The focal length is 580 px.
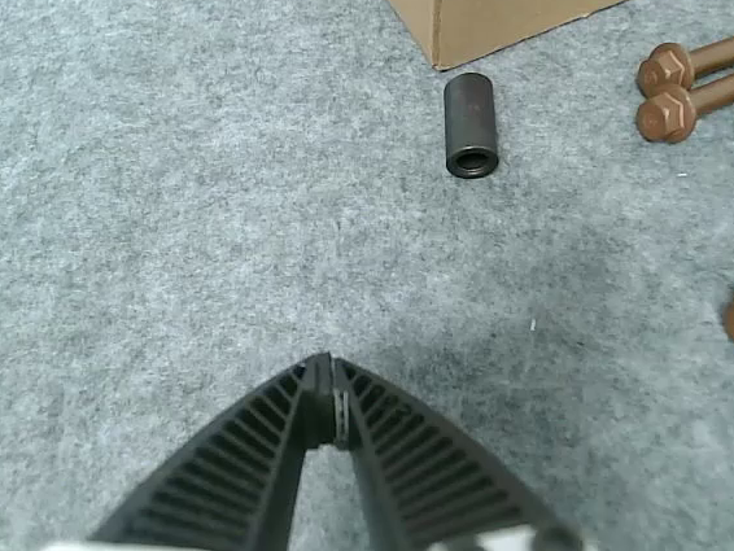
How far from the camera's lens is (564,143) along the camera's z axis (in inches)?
8.43

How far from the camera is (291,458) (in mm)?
101

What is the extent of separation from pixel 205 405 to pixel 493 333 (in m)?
0.092

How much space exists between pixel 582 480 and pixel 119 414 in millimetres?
138

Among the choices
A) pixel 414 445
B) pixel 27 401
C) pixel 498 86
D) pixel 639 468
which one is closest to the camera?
pixel 414 445

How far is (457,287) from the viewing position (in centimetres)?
19.2

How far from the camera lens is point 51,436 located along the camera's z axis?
18.0cm

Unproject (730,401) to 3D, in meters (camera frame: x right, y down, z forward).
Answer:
(0.105, 0.036, 0.169)

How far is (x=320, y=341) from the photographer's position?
0.187m

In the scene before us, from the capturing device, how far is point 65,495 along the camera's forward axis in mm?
172

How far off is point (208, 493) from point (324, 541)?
8.4cm

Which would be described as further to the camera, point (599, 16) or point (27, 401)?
point (599, 16)

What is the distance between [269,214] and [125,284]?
55 mm

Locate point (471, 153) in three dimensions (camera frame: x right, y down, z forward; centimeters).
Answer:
(3.7, -4.3, 20.8)

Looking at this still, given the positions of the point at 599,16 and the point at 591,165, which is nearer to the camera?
the point at 591,165

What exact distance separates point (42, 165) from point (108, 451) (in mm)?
120

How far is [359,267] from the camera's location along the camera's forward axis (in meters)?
0.198

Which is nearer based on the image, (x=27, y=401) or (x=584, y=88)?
(x=27, y=401)

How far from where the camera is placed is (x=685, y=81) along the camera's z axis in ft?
0.675

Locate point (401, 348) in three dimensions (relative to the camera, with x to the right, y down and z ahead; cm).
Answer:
(1.1, 2.3, 18.4)

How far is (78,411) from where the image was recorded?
183 millimetres

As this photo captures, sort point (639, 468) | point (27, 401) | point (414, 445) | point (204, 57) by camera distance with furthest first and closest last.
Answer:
point (204, 57) → point (27, 401) → point (639, 468) → point (414, 445)

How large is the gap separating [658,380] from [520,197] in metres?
0.074
